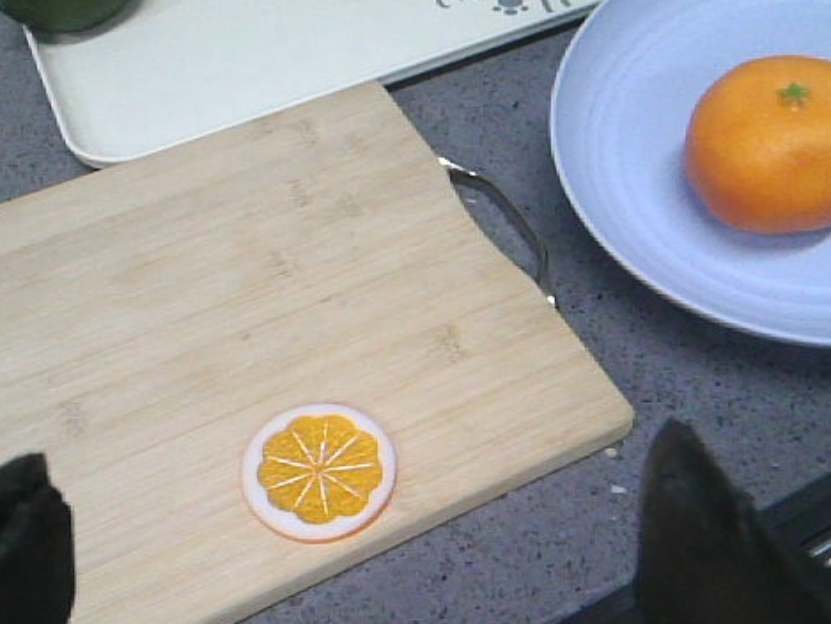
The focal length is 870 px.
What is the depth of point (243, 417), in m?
0.346
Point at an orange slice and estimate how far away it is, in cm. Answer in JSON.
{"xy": [321, 463], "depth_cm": 32.8}
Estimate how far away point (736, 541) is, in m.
0.085
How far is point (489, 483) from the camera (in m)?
0.324
